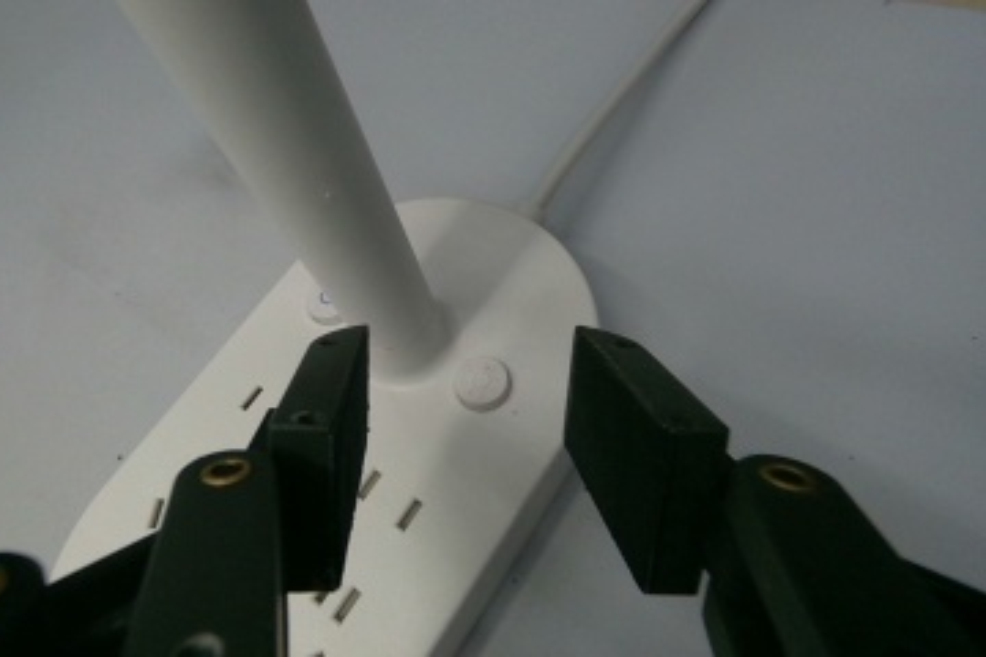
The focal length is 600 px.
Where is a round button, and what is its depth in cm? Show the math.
Position in the image: (483, 381)
Endpoints: (453, 384), (510, 384)
Size in pixels = 510 - 453 = 57 px
True size ≈ 1.4 cm
Depth = focal length * true size / size in pixels = 600 * 1.4 / 57 = 14.7 cm
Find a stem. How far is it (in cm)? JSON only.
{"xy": [297, 165], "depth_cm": 9.4}
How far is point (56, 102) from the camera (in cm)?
33.0
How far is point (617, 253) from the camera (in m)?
0.19
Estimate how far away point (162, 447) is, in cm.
16.6
